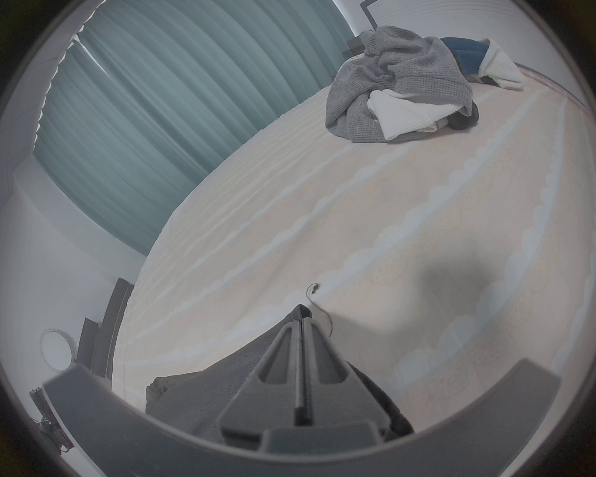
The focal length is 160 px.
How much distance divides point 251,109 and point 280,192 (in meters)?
1.247

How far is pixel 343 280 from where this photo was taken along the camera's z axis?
0.110m

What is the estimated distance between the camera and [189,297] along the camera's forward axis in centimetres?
21.6

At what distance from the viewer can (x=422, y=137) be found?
13.9cm

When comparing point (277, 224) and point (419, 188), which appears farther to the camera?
point (277, 224)

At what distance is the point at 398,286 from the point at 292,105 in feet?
4.726

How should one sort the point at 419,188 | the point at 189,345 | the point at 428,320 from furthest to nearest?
the point at 189,345 > the point at 419,188 > the point at 428,320

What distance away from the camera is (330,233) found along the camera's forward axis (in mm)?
140

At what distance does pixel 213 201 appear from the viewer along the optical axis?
1.446ft

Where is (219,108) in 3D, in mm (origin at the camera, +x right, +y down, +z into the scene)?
(-595, -992, 938)

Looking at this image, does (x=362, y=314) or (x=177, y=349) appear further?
(x=177, y=349)

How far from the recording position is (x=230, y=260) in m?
0.204

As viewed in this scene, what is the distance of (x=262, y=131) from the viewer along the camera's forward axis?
825 mm

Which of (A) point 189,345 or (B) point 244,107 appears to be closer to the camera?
(A) point 189,345

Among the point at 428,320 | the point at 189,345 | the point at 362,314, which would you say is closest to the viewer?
the point at 428,320

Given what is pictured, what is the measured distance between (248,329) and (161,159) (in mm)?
1691

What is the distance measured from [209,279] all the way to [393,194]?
246 millimetres

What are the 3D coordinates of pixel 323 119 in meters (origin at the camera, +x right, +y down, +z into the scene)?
(0.064, -0.294, 0.339)

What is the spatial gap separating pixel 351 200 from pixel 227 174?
1.879ft

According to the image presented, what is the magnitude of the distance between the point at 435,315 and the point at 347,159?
0.622ft

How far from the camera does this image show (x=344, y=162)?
0.621ft

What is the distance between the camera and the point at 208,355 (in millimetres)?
132

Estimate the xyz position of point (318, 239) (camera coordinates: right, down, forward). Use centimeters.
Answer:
(1.9, 0.0, 14.3)
